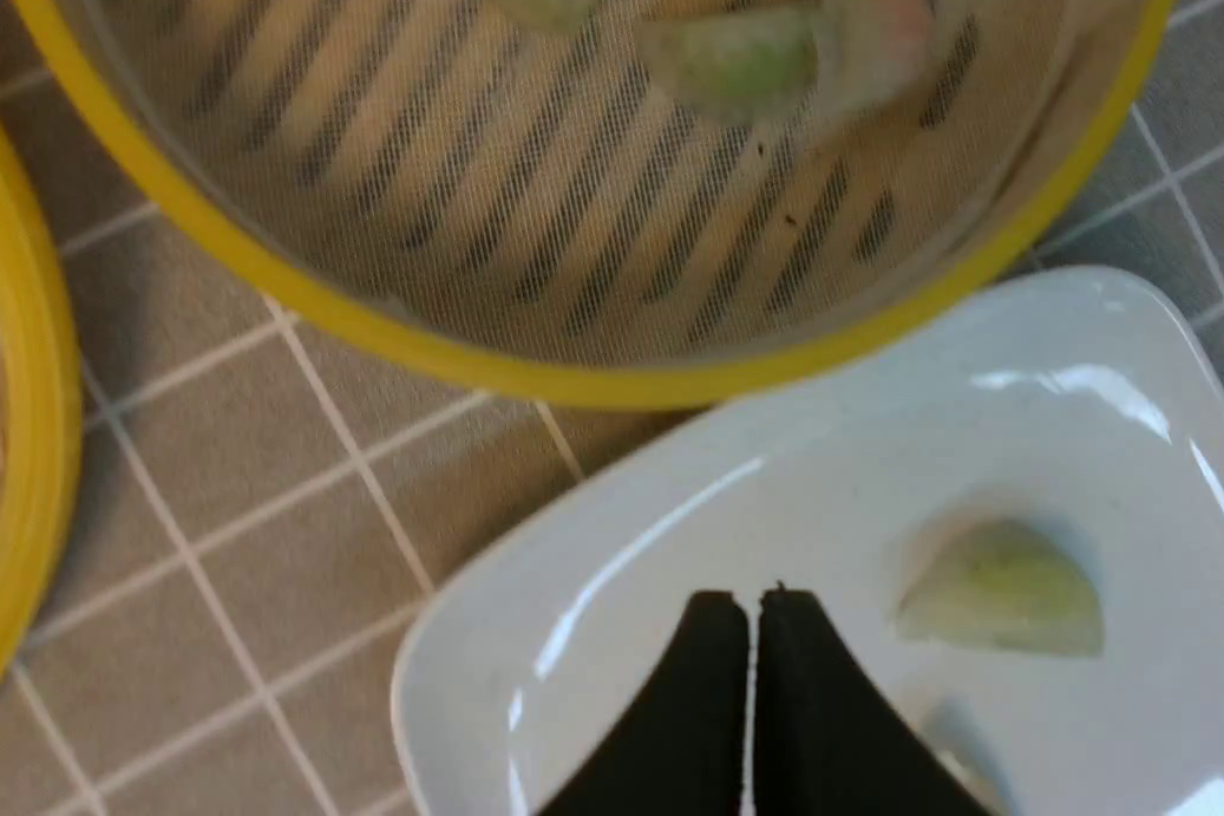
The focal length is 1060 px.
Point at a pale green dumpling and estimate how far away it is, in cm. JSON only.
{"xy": [1003, 595], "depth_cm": 27.9}
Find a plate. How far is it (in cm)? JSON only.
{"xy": [1040, 416], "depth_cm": 29.8}
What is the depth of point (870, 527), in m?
0.290
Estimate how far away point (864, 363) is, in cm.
27.4
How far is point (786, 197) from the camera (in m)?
0.268
